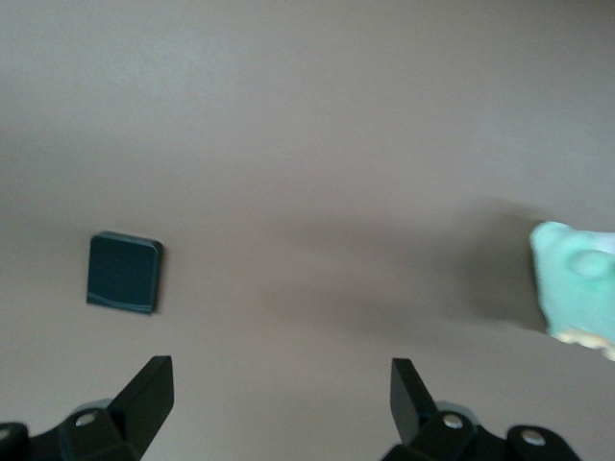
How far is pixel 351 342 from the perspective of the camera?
0.436 meters

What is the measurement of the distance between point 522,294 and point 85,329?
1.666ft

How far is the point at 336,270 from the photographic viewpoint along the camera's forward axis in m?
0.417

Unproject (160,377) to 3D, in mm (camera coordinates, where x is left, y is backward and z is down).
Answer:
(56, -138, 55)

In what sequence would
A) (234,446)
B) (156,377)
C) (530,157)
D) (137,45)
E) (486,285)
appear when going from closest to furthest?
(156,377) → (137,45) → (530,157) → (486,285) → (234,446)

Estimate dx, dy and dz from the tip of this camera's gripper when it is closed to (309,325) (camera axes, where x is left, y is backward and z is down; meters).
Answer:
(-0.011, -0.267, 0.048)

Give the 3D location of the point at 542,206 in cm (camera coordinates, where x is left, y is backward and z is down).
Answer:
(-25.3, -40.1, -2.8)

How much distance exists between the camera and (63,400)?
450 mm

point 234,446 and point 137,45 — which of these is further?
point 234,446

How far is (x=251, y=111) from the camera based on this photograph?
38.0 cm

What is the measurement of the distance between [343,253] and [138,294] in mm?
230

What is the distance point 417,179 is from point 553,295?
18.1cm

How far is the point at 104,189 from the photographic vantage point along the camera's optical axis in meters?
0.396

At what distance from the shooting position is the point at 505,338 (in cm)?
43.5

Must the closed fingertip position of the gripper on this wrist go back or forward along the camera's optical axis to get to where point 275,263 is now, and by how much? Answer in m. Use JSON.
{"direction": "forward", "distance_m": 0.251}

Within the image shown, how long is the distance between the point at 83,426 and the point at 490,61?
1.399 ft

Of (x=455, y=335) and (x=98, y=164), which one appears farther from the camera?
(x=455, y=335)

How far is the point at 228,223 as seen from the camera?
0.405 meters

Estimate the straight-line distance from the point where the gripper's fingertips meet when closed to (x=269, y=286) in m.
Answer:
0.259

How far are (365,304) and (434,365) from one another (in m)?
0.116

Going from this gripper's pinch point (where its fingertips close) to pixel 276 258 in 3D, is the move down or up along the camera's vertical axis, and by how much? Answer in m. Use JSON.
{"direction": "up", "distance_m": 0.030}

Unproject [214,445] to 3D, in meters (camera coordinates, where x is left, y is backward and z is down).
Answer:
(0.120, -0.466, 0.270)

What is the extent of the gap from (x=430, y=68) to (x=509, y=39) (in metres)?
0.082

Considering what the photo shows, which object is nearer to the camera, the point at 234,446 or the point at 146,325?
the point at 146,325

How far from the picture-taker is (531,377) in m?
0.446

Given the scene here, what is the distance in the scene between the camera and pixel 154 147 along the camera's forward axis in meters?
0.387

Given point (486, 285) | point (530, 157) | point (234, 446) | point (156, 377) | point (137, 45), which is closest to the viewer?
point (156, 377)
